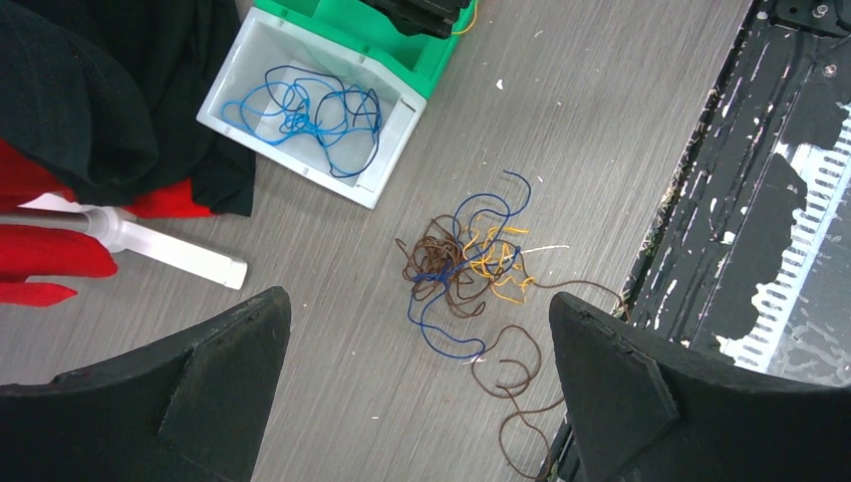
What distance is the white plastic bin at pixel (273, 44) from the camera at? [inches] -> around 17 in
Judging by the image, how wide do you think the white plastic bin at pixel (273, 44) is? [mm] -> around 120 mm
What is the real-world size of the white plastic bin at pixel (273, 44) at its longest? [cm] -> around 18 cm
